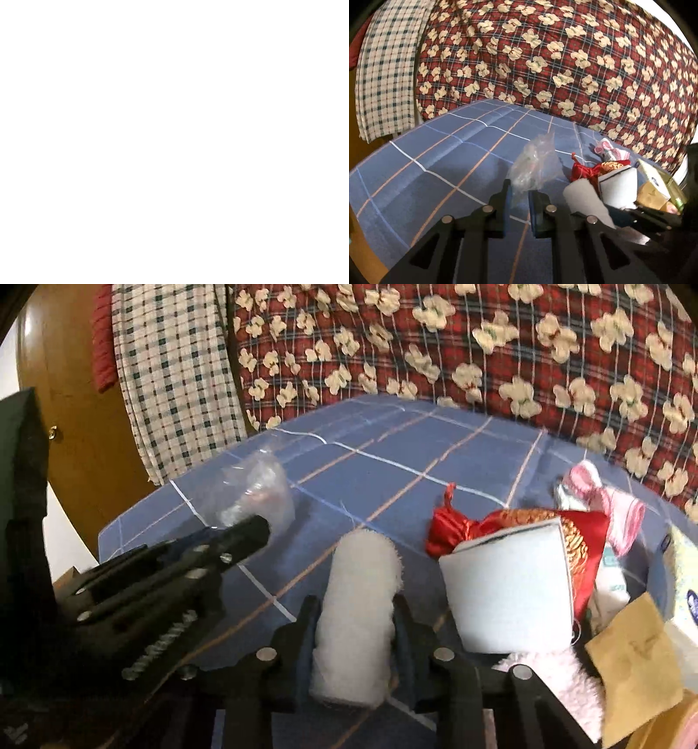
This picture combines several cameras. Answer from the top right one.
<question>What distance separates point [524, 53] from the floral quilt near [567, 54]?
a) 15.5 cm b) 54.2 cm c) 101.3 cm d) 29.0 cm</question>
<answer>a)</answer>
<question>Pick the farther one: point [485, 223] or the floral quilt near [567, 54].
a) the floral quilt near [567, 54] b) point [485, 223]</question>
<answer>a)</answer>
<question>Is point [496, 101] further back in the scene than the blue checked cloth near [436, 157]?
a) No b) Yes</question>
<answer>b)</answer>
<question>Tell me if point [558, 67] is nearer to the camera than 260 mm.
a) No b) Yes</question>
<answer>a)</answer>
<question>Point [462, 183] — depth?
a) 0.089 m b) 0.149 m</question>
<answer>b)</answer>
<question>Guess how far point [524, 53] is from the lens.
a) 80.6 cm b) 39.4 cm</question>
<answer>b)</answer>
